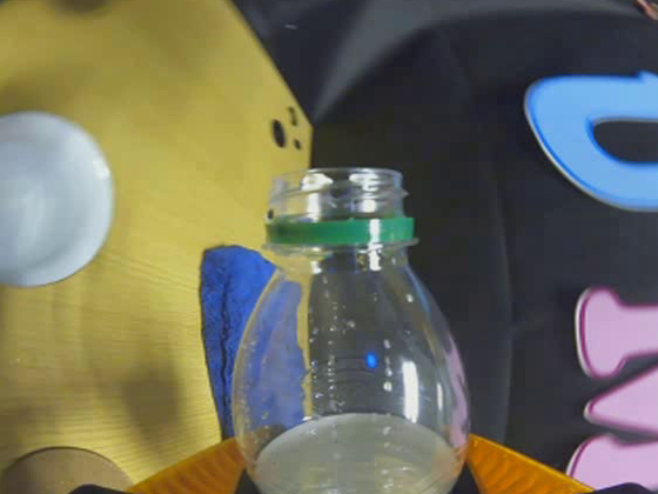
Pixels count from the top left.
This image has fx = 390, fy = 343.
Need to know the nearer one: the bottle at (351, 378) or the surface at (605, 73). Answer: the bottle at (351, 378)
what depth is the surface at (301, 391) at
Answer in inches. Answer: 3.2 inches
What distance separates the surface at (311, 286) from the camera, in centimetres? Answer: 8.5 centimetres
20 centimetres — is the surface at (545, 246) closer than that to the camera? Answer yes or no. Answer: no
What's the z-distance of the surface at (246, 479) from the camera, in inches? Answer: 3.7 inches
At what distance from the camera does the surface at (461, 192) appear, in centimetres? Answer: 43.1 centimetres
